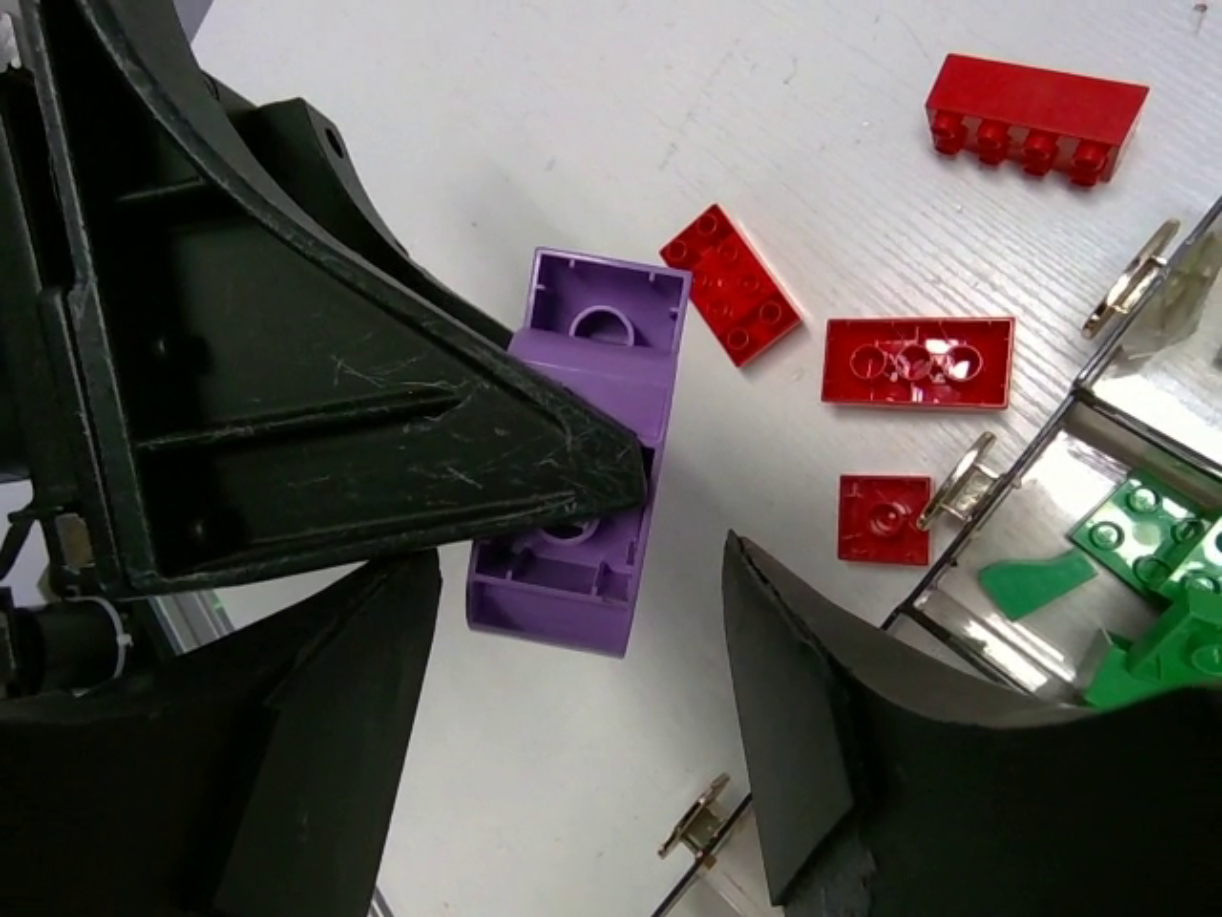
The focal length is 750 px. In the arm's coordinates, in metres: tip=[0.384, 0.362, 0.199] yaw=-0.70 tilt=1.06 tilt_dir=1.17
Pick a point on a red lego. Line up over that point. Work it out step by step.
Red lego: pixel (1041, 119)
Spot straight below the gripper: (580, 552)
Error right in the picture ≈ 0.093 m
Error up in the picture ≈ 0.142 m
Picture right, in the arm's axes = (cos(yaw), sin(yaw)) = (cos(-0.70), sin(-0.70)) = (0.765, -0.644)
Picture up, in the arm's axes = (-sin(yaw), cos(yaw)) = (0.644, 0.765)
Move = error right × picture right + error up × picture up = 0.093 × (0.765, -0.644) + 0.142 × (0.644, 0.765) = (0.163, 0.049) m
Goal = tip + move = (0.384, 0.362) + (0.163, 0.049) = (0.547, 0.411) m
Distance to move = √(0.163² + 0.049²) = 0.170 m
Lined up to begin with (within 0.02 m)? 0.170 ≥ 0.02, so no
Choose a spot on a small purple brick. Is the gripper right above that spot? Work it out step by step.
Small purple brick: pixel (600, 333)
Spot straight below the gripper: (580, 552)
Error right in the picture ≈ 0.004 m
Error up in the picture ≈ 0.045 m
Picture right, in the arm's axes = (cos(yaw), sin(yaw)) = (cos(-0.70), sin(-0.70)) = (0.765, -0.644)
Picture up, in the arm's axes = (-sin(yaw), cos(yaw)) = (0.644, 0.765)
Move = error right × picture right + error up × picture up = 0.004 × (0.765, -0.644) + 0.045 × (0.644, 0.765) = (0.032, 0.032) m
Goal = tip + move = (0.384, 0.362) + (0.032, 0.032) = (0.416, 0.394) m
Distance to move = √(0.032² + 0.032²) = 0.045 m
Lined up (within 0.02 m)? 0.045 ≥ 0.02, so no
